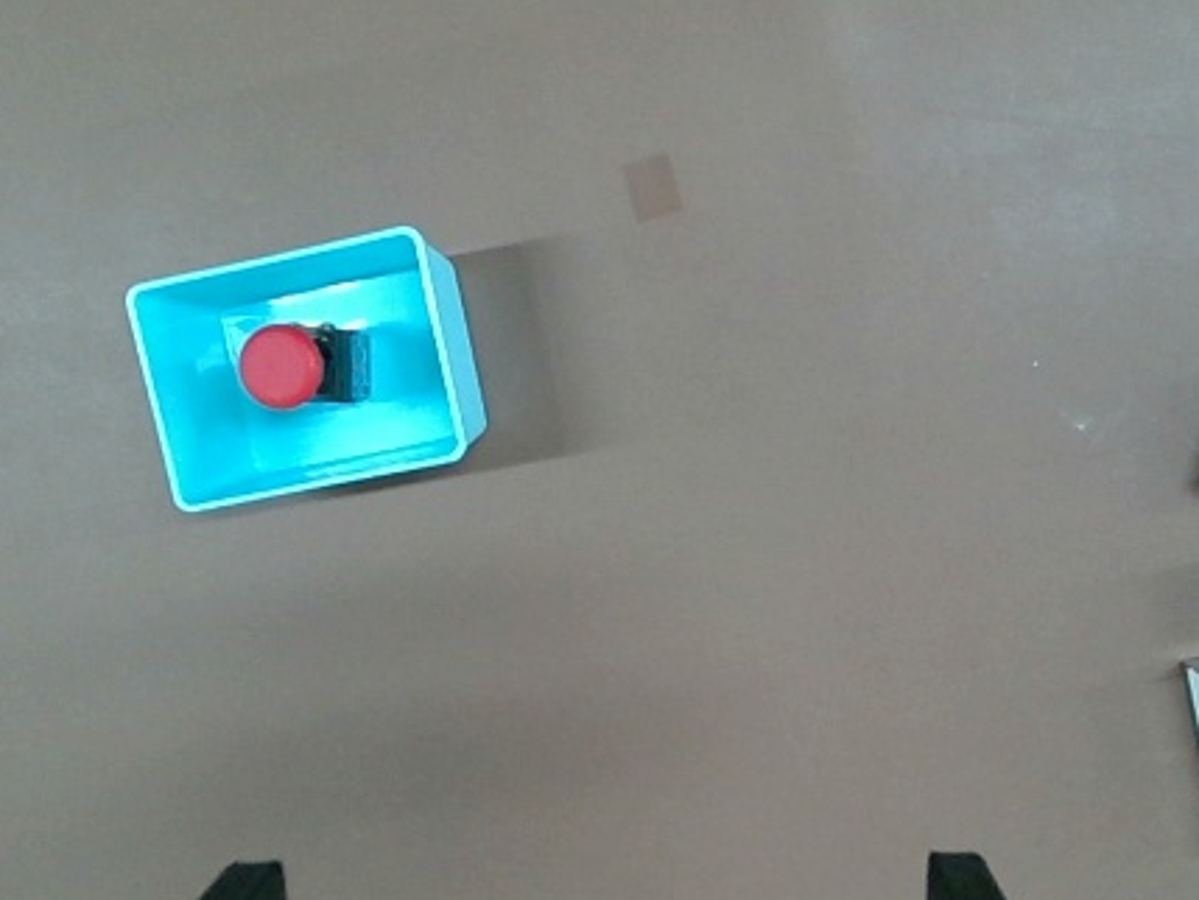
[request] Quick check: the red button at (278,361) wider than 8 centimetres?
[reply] No
